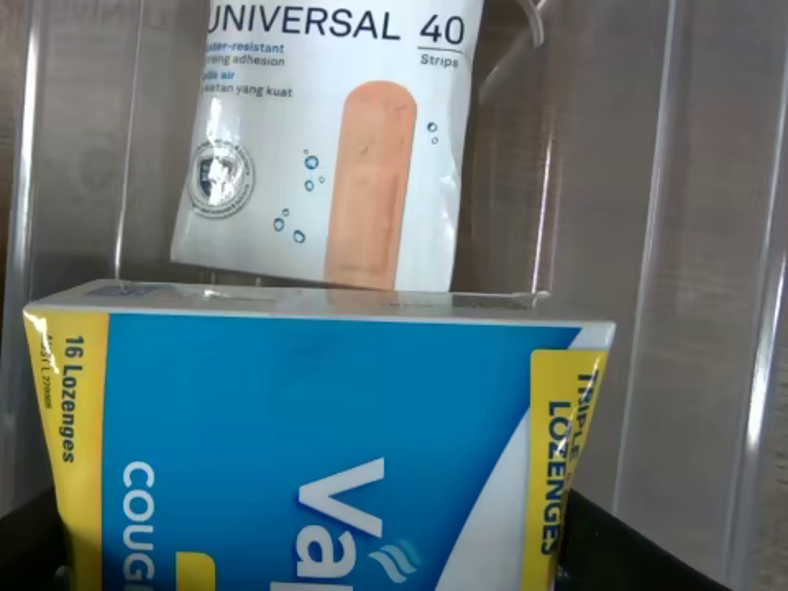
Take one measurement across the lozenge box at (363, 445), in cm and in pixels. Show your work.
Real size ≈ 7.0 cm
Opposite edges: (45, 433), (578, 454)
Size in pixels = √((578 − 45)² + (454 − 433)²) = 533 px
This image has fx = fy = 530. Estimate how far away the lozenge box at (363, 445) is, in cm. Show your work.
Depth = focal length × real size ÷ size in pixels = 530 × 7.0 ÷ 533 = 7.0 cm
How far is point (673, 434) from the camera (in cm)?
18.3
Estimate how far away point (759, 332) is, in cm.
18.0
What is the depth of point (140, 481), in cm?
6.9
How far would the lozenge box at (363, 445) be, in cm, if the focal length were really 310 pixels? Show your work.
Depth = focal length × real size ÷ size in pixels = 310 × 7.0 ÷ 533 = 4.1 cm
